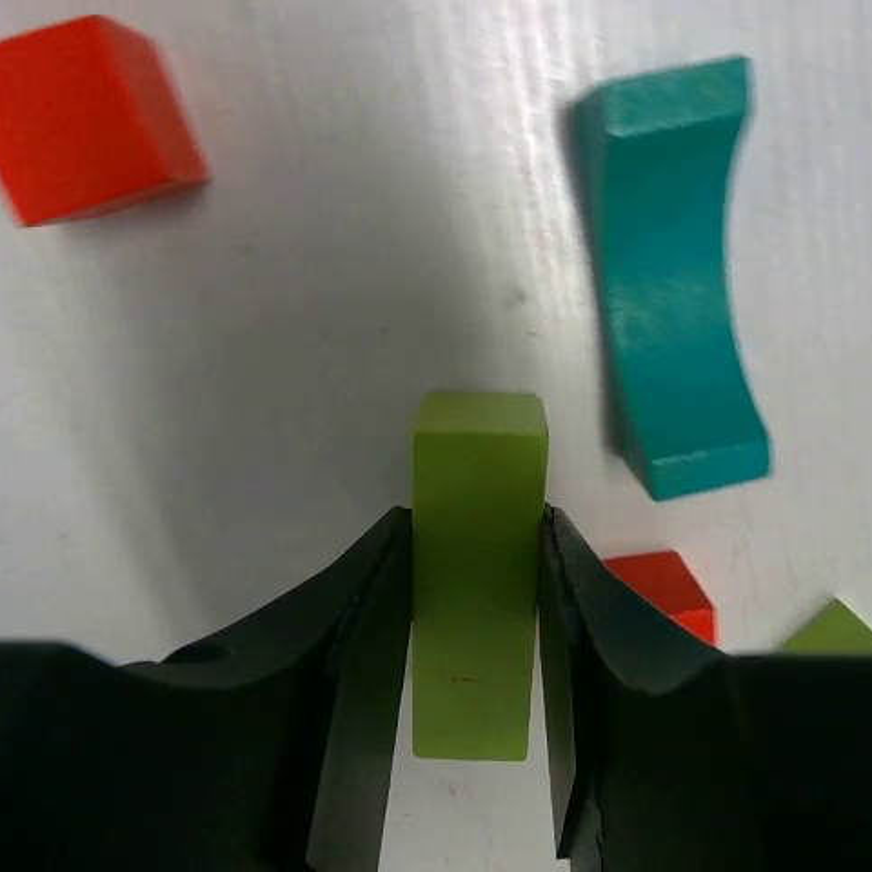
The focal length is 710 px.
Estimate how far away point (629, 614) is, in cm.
9.0
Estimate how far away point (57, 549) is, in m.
0.153
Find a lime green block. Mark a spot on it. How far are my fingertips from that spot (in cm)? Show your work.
Where the fingertips would meet: at (477, 526), depth ≈ 14.9 cm
Lime green block: at (480, 444), depth ≈ 12.6 cm
Ahead = object depth - fingertip depth = 12.6 - 14.9 = -2.3 cm
Right of the fingertips ≈ 0.2 cm
Down from the fingertips ≈ -1.7 cm
Straight-line distance = √(ahead² + right² + down²) = √((-2.3)² + 0.2² + (-1.7)²) = 2.9 cm
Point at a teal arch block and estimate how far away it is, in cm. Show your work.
Location: (654, 146)
Edge pixels: (659, 73), (683, 492)
Apparent size = √((683 - 659)² + (492 - 73)²) = 420 px
Actual size ≈ 7.3 cm
Distance from the camera = focal length × actual size / apparent size = 710 × 7.3 / 420 = 12.3 cm
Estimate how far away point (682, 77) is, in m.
0.112
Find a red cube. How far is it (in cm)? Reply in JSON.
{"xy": [73, 109], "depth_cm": 10.5}
